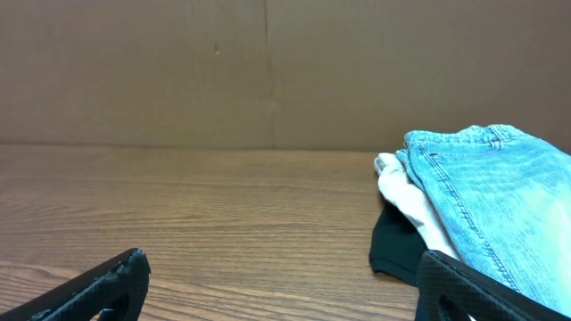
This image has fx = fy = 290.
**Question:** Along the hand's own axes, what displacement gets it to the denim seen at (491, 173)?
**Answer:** In the end effector's own frame, reaching the denim seen at (491, 173) takes a move of 26.0 cm right, 9.5 cm down and 25.1 cm forward.

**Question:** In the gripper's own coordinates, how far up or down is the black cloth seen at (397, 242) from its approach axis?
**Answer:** The TCP, moving up or down in the tool frame to center on the black cloth seen at (397, 242), needs to go 16.0 cm down.

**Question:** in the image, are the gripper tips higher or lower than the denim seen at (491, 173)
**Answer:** In the image, the gripper tips appear lower than the denim seen at (491, 173).

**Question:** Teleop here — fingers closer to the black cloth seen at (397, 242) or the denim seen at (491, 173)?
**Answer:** Relative to the fingertips, the closer of the black cloth seen at (397, 242) and the denim seen at (491, 173) is the black cloth.

